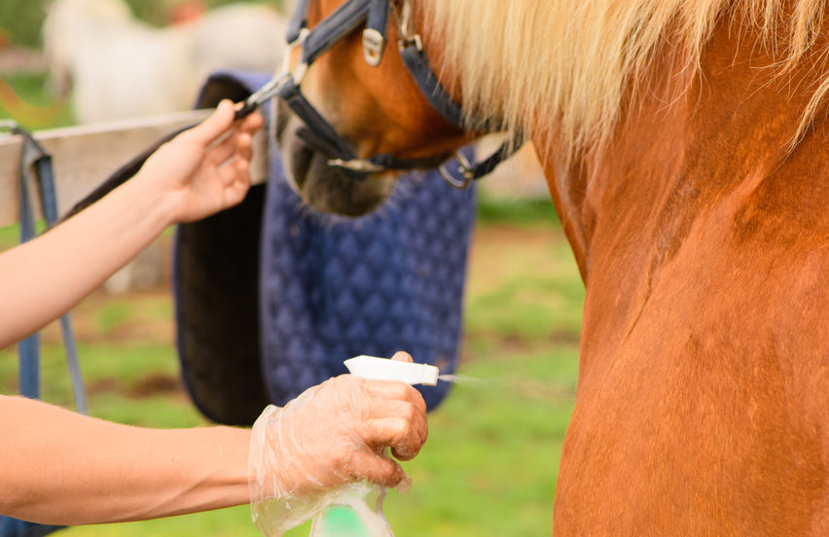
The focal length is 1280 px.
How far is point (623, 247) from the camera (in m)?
1.11
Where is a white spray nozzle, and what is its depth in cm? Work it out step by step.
Location: (392, 370)
Opposite edges: (343, 363), (437, 376)
Size in the image = √((437 − 343)² + (376 − 363)²) = 95 px
Actual size ≈ 8.1 cm
Depth = focal length × actual size ÷ size in the image = 1280 × 8.1 ÷ 95 = 109.1 cm
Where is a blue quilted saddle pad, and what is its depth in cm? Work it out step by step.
Location: (317, 286)
Opposite edges: (180, 321), (466, 245)
Size in the image = √((466 − 180)² + (321 − 245)²) = 296 px
Actual size ≈ 41.6 cm
Depth = focal length × actual size ÷ size in the image = 1280 × 41.6 ÷ 296 = 179.9 cm
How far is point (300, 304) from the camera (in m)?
1.72
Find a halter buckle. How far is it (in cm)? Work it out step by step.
Location: (356, 165)
Opposite edges: (328, 161), (384, 169)
Size in the image = √((384 − 328)² + (169 − 161)²) = 57 px
Actual size ≈ 6.7 cm
Depth = focal length × actual size ÷ size in the image = 1280 × 6.7 ÷ 57 = 150.5 cm
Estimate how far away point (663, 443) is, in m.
0.99
